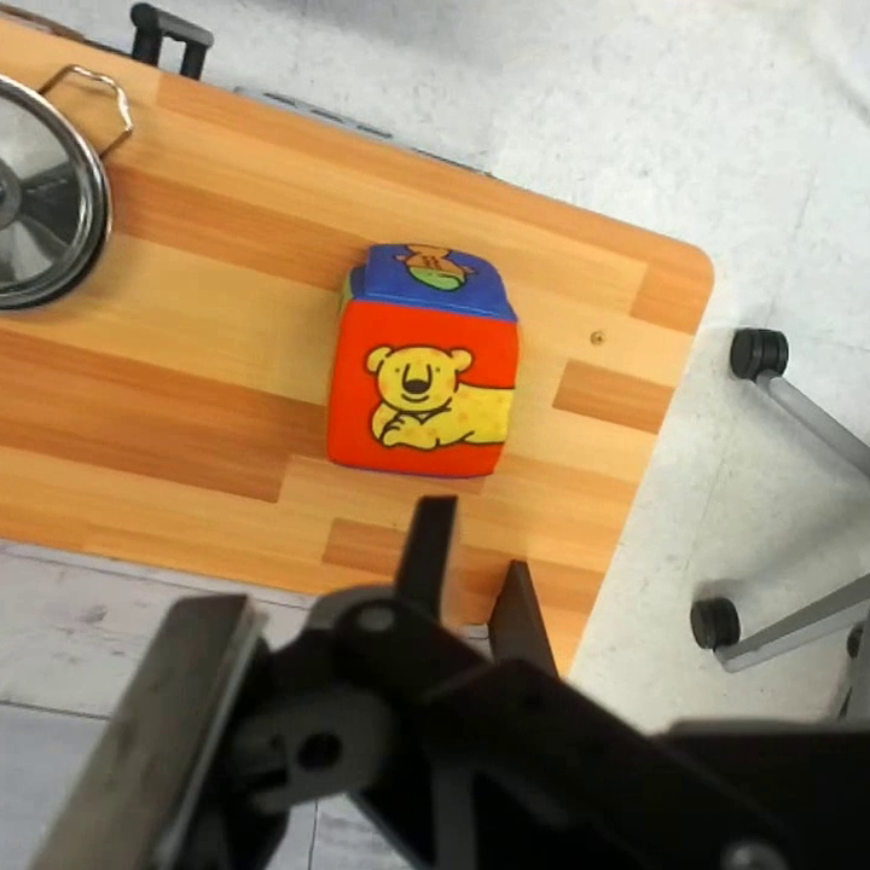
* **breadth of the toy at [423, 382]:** 82 millimeters.
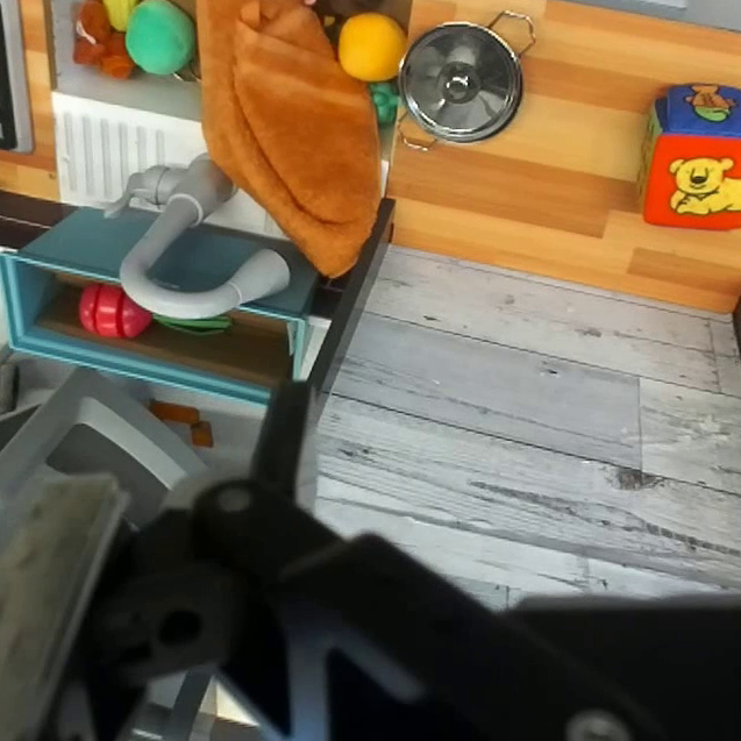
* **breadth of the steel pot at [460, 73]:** 101 millimeters.
